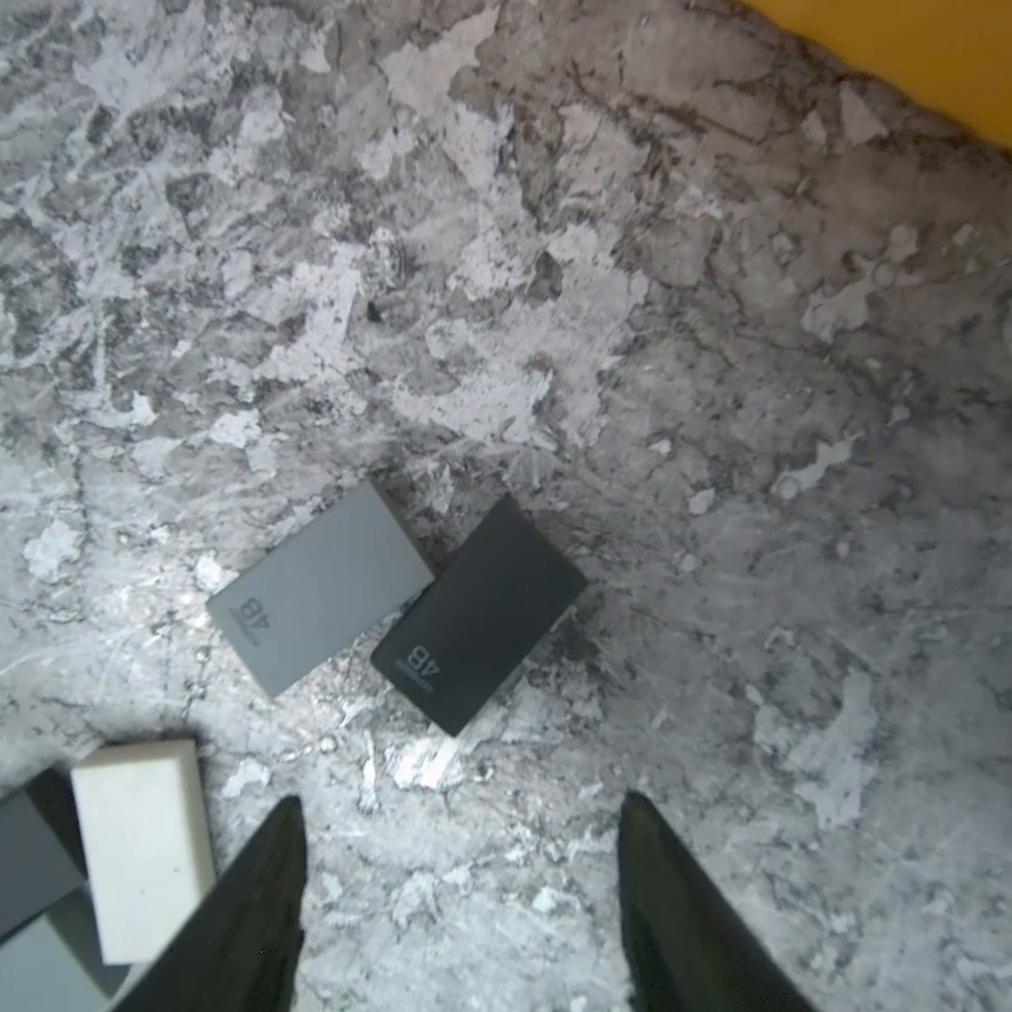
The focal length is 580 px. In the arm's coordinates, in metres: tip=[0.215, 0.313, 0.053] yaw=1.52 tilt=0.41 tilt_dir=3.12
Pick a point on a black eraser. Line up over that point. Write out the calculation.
Black eraser: at (477, 619)
Spot straight below the gripper: (471, 725)
Gap right in the picture ≈ 0.001 m
Gap up in the picture ≈ 0.026 m
Picture right, in the arm's axes = (cos(yaw), sin(yaw)) = (cos(1.52), sin(1.52)) = (0.051, 0.999)
Picture up, in the arm's axes = (-sin(yaw), cos(yaw)) = (-0.999, 0.051)
Move = gap right × picture right + gap up × picture up = 0.001 × (0.051, 0.999) + 0.026 × (-0.999, 0.051) = (-0.026, 0.002) m
Goal = tip + move = (0.215, 0.313) + (-0.026, 0.002) = (0.189, 0.315) m
Length of the move = √((-0.026)² + 0.002²) = 0.026 m
Lined up already (within 0.02 m)? 0.026 ≥ 0.02, so no
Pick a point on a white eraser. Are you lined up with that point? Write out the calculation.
White eraser: at (144, 844)
Spot straight below the gripper: (471, 725)
Gap right in the picture ≈ -0.075 m
Gap up in the picture ≈ -0.025 m
Picture right, in the arm's axes = (cos(yaw), sin(yaw)) = (cos(1.52), sin(1.52)) = (0.051, 0.999)
Picture up, in the arm's axes = (-sin(yaw), cos(yaw)) = (-0.999, 0.051)
Move = gap right × picture right + gap up × picture up = -0.075 × (0.051, 0.999) + (-0.025) × (-0.999, 0.051) = (0.021, -0.076) m
Goal = tip + move = (0.215, 0.313) + (0.021, -0.076) = (0.236, 0.237) m
Length of the move = √(0.021² + (-0.076)²) = 0.079 m
Lined up (within 0.02 m)? 0.079 ≥ 0.02, so no
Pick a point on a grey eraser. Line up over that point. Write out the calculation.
Grey eraser: at (319, 589)
Spot straight below the gripper: (471, 725)
Gap right in the picture ≈ -0.034 m
Gap up in the picture ≈ 0.031 m
Picture right, in the arm's axes = (cos(yaw), sin(yaw)) = (cos(1.52), sin(1.52)) = (0.051, 0.999)
Picture up, in the arm's axes = (-sin(yaw), cos(yaw)) = (-0.999, 0.051)
Move = gap right × picture right + gap up × picture up = -0.034 × (0.051, 0.999) + 0.031 × (-0.999, 0.051) = (-0.033, -0.032) m
Goal = tip + move = (0.215, 0.313) + (-0.033, -0.032) = (0.182, 0.281) m
Length of the move = √((-0.033)² + (-0.032)²) = 0.046 m
Lined up already (within 0.02 m)? 0.046 ≥ 0.02, so no
